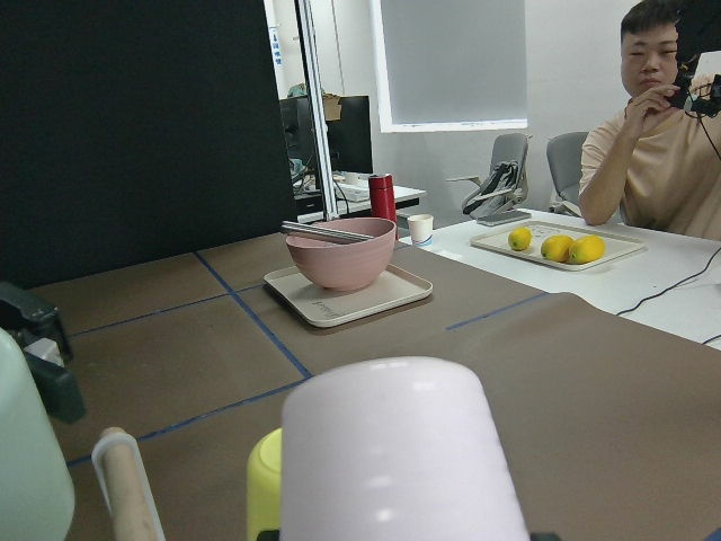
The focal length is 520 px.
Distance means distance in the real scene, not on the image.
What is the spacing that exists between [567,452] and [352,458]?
414 mm

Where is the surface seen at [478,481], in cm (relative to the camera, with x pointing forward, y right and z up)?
(11.0, 2.4, -4.5)

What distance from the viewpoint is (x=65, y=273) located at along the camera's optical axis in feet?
4.068

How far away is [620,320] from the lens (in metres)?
0.686

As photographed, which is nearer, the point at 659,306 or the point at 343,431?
the point at 343,431

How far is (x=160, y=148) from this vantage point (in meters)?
1.277

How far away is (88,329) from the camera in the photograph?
0.889m

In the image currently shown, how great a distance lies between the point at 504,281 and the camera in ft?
2.875

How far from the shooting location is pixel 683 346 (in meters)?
0.605

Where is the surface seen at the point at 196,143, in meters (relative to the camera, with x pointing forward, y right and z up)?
(1.316, -0.417, 0.316)

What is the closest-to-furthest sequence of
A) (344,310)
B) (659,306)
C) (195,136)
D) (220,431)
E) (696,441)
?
(696,441), (220,431), (344,310), (659,306), (195,136)

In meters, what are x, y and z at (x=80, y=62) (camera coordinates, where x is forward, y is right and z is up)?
(1.166, -0.632, 0.463)

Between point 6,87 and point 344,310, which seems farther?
point 6,87

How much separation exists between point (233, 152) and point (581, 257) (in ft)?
2.945

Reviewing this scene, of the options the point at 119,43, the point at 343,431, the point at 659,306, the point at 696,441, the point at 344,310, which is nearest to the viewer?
the point at 343,431

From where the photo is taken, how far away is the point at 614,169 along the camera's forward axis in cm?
141.8

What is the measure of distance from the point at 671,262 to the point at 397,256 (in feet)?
2.027

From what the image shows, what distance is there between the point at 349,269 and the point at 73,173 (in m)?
0.764

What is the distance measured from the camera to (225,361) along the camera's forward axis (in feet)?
2.343

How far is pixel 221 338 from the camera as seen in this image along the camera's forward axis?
791mm

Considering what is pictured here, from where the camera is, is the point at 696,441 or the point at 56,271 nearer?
the point at 696,441

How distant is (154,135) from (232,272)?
427 millimetres

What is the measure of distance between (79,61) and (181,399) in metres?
0.920
